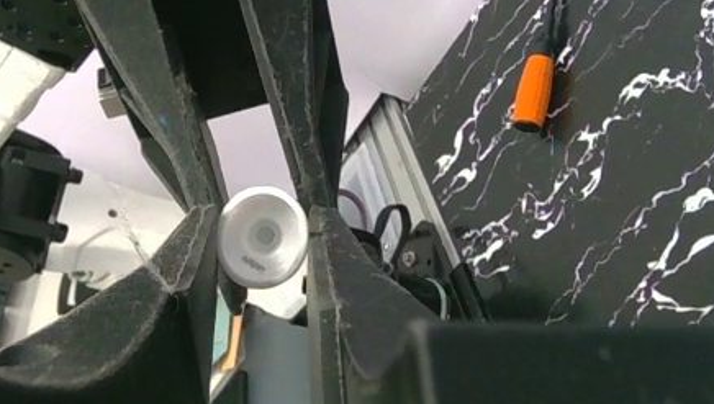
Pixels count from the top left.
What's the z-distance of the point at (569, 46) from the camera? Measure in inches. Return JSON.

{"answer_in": 24}

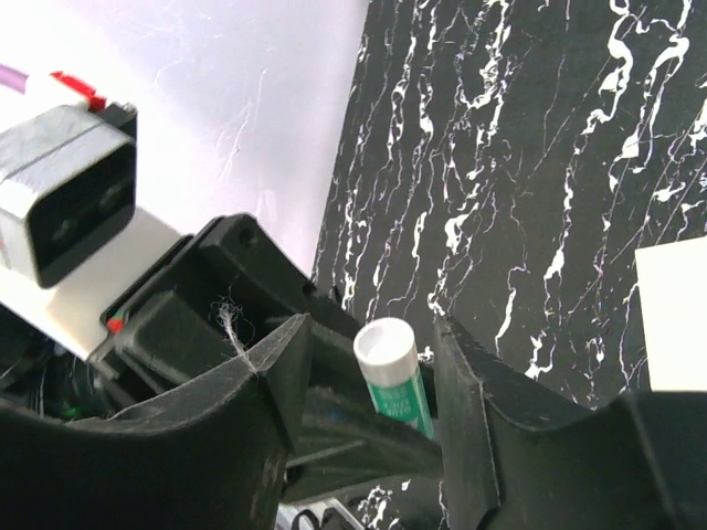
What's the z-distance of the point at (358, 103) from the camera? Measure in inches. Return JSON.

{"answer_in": 26}

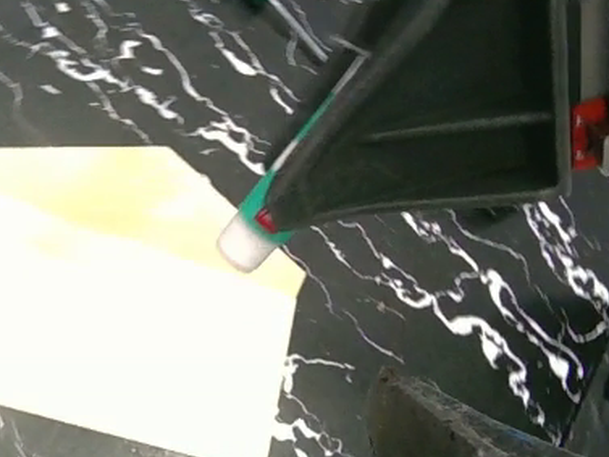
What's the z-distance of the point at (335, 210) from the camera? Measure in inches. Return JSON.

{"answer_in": 8}

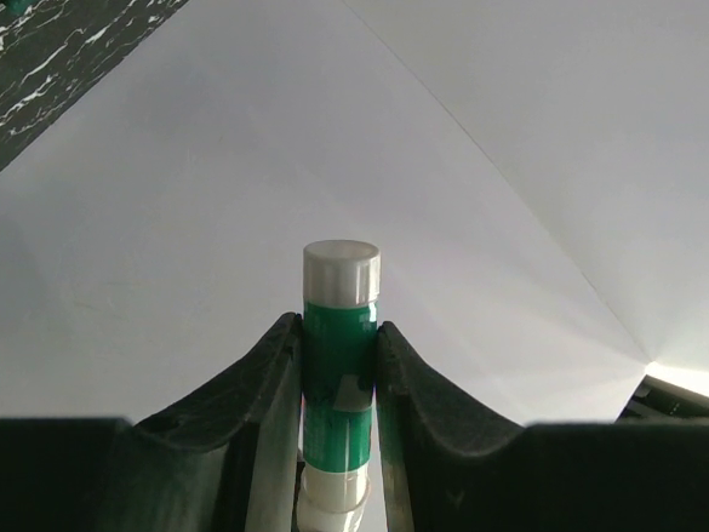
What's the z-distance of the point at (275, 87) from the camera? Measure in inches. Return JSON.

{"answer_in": 30}

